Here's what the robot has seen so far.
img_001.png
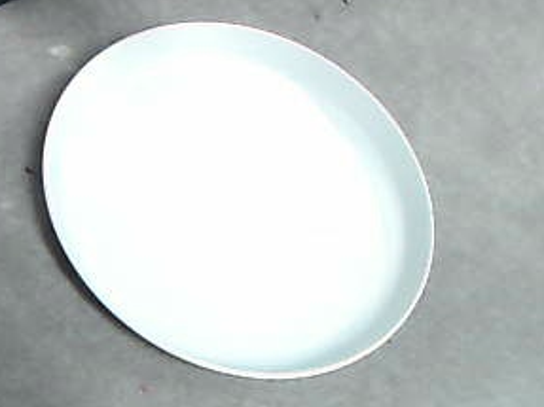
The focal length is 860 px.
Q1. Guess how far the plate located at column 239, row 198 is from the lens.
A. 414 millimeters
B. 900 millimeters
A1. A.

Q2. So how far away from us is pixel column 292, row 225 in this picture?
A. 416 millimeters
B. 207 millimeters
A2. A.

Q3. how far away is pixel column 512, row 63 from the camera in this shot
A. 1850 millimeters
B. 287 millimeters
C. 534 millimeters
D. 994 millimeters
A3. C.

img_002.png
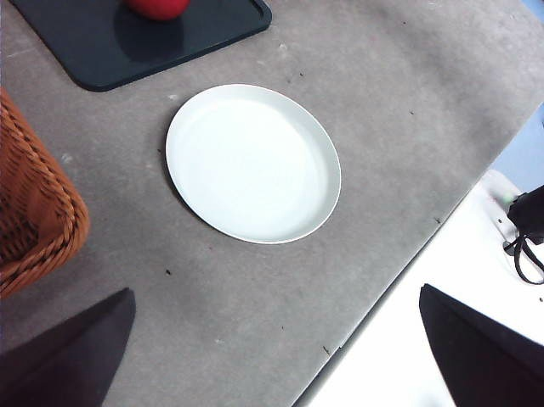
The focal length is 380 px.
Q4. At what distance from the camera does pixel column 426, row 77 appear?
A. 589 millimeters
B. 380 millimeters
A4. A.

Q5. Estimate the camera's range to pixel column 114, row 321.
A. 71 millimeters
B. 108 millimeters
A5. B.

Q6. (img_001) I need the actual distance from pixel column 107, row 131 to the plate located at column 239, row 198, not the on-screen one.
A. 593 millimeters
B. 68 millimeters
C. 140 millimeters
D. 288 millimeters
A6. B.

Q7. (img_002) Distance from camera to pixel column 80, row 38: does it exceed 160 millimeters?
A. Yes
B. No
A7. A.

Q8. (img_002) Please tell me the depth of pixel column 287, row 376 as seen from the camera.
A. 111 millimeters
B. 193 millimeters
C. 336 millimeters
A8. C.

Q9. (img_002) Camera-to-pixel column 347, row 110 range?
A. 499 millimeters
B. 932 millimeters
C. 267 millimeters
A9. A.

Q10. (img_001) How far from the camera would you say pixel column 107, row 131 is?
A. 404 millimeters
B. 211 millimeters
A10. A.

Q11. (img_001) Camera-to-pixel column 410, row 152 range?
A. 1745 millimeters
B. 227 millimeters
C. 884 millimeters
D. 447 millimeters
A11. D.

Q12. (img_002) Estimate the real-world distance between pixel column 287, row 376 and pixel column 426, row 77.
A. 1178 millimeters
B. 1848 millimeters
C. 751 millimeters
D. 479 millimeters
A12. D.

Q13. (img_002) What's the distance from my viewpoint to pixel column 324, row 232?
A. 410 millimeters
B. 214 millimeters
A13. A.

